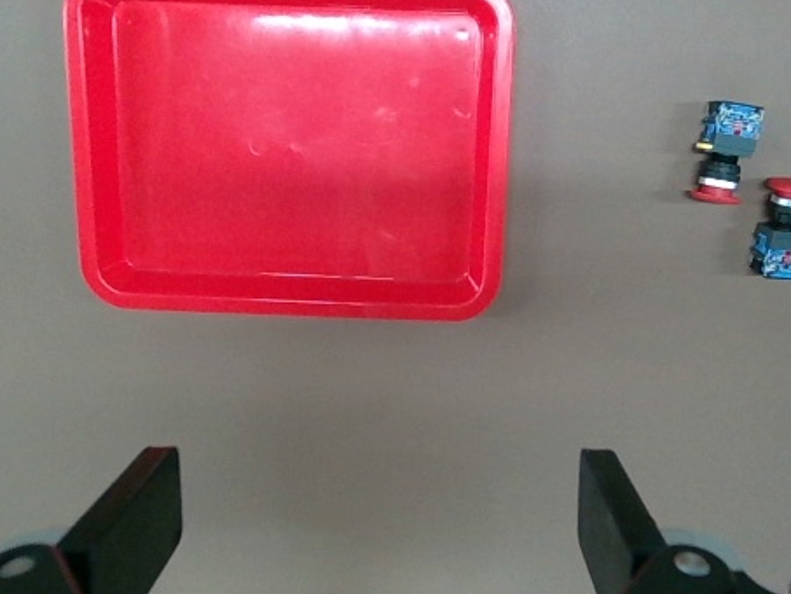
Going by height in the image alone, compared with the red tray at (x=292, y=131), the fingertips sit lower.
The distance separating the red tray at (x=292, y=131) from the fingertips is 41 cm.
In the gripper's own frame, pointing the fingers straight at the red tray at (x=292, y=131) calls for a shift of 10 cm left and 9 cm up.
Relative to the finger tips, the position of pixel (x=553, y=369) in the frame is higher.
